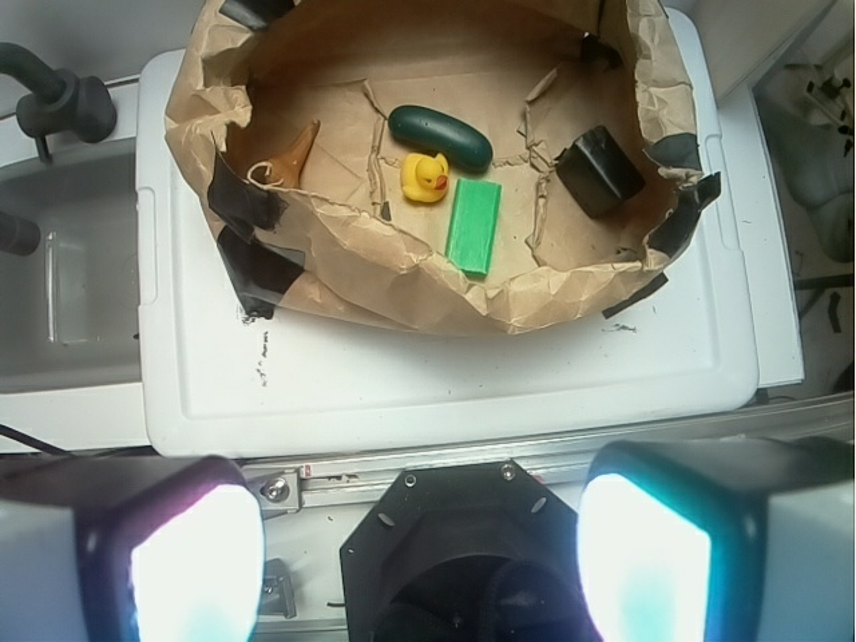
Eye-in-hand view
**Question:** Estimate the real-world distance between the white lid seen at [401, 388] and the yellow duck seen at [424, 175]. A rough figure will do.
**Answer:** 137 mm.

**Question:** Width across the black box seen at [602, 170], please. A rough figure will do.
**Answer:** 42 mm.

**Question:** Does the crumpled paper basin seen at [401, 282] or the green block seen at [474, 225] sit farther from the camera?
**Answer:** The green block.

